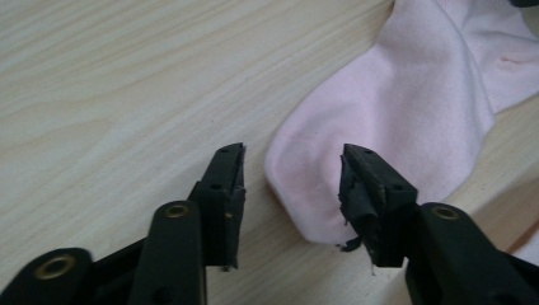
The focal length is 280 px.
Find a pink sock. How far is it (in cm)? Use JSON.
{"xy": [408, 104], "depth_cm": 10.7}
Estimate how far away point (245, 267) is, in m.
0.111
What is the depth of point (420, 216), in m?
0.068
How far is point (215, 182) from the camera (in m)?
0.075
